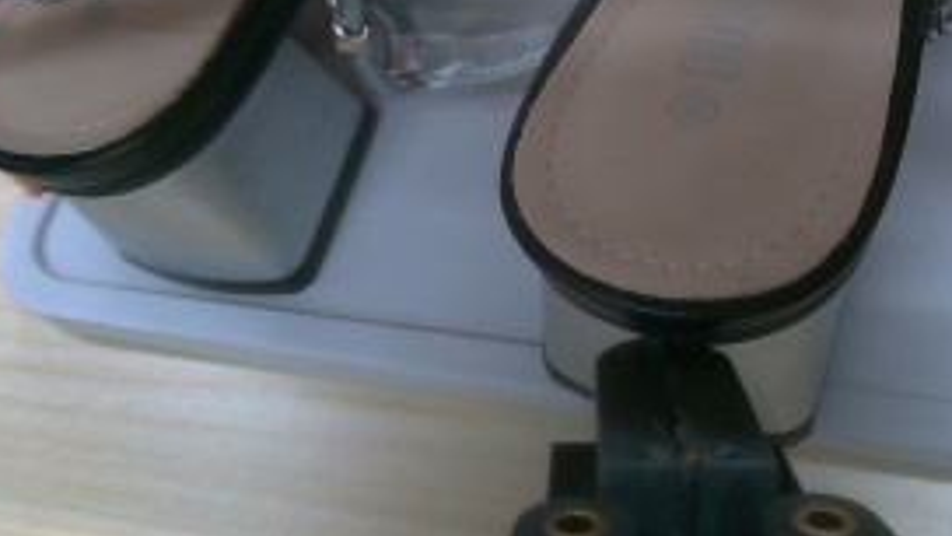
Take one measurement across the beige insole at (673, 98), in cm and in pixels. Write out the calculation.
Physical span ≈ 4.5 cm
Edge pixels: (547, 83), (884, 125)
Span in pixels = √((884 - 547)² + (125 - 83)²) = 340 px
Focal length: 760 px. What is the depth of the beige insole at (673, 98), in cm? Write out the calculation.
Depth = focal length × physical span / span in pixels = 760 × 4.5 / 340 = 10.1 cm
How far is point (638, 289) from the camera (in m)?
0.09
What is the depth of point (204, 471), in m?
0.17
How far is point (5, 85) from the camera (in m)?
0.13
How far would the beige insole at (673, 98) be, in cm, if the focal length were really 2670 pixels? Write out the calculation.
Depth = focal length × physical span / span in pixels = 2670 × 4.5 / 340 = 35.3 cm
